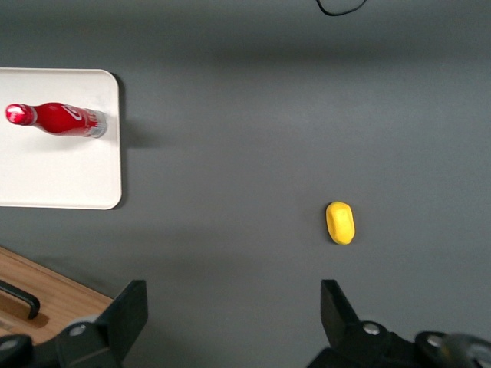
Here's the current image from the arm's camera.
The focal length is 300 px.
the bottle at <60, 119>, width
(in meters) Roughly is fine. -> approximately 0.05 m
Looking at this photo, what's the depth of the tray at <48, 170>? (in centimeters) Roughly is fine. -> approximately 58 cm
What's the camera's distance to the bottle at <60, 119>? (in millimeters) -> approximately 447 mm
